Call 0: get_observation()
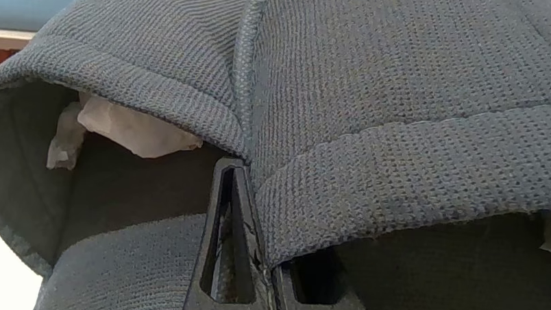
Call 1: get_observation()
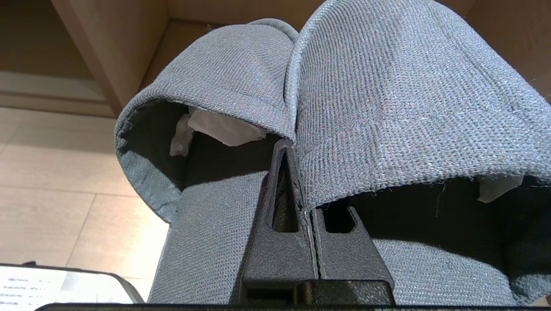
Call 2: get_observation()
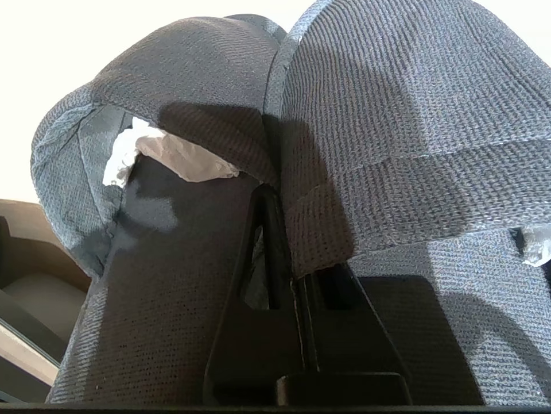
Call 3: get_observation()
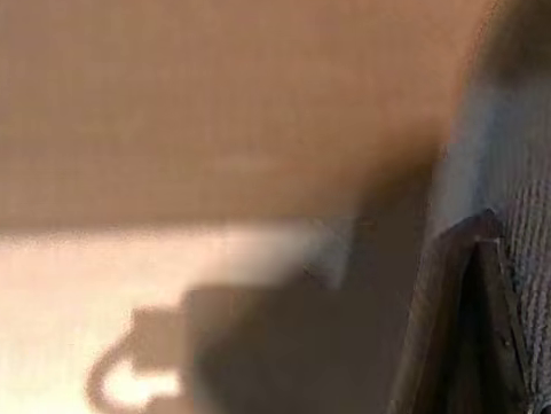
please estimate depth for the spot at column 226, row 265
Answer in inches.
approx. 13 inches

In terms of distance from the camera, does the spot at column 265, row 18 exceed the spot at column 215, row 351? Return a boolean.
true

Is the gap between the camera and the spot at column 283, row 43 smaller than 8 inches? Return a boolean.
false

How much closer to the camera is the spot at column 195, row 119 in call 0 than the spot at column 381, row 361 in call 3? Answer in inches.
7 inches

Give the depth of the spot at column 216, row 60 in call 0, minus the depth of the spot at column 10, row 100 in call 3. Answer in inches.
-8 inches

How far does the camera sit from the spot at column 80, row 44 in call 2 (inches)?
approx. 14 inches

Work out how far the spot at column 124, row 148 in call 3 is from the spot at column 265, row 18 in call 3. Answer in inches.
approx. 4 inches

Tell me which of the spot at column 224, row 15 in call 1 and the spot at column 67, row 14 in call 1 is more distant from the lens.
the spot at column 224, row 15 in call 1

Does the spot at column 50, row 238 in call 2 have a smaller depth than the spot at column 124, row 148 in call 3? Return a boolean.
false

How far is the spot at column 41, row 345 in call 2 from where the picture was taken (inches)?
approx. 11 inches

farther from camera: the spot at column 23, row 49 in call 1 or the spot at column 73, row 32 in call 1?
the spot at column 23, row 49 in call 1

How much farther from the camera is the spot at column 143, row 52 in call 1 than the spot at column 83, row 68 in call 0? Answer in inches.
31 inches

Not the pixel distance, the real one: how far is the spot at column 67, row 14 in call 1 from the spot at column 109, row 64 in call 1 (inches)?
approx. 6 inches

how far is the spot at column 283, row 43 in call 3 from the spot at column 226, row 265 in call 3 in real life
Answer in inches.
approx. 4 inches

